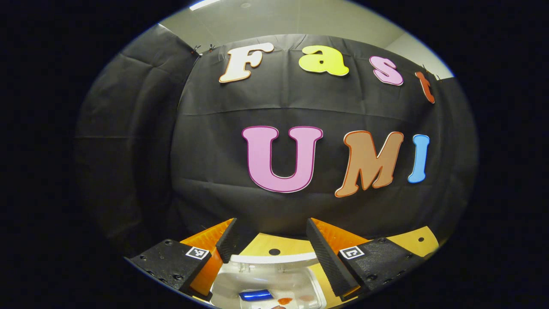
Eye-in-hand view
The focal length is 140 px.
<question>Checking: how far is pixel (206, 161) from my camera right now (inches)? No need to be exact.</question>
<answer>Somewhere near 24 inches.</answer>
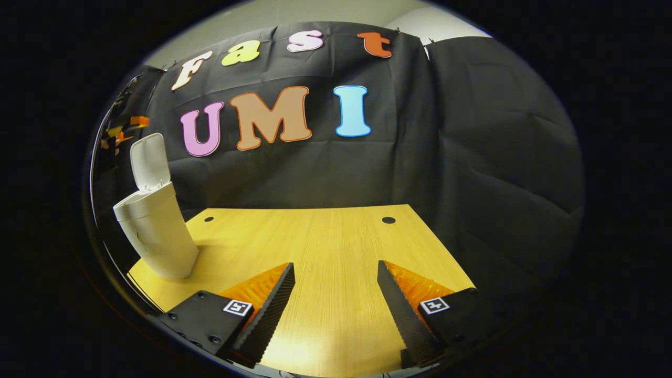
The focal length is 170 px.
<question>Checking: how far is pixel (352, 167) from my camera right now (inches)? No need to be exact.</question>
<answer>Somewhere near 29 inches.</answer>
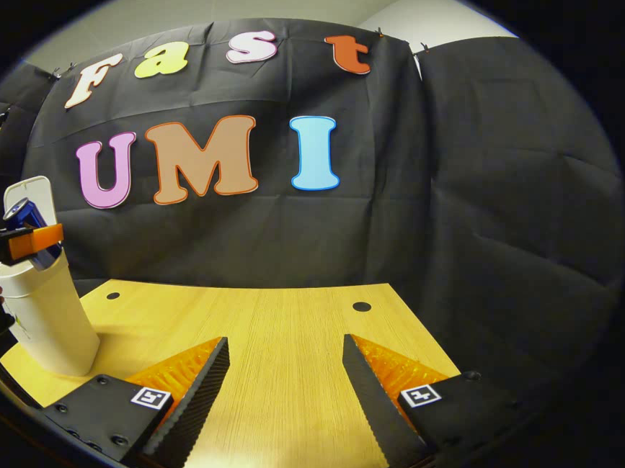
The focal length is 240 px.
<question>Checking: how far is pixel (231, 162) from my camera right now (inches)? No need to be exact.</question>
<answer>Somewhere near 26 inches.</answer>
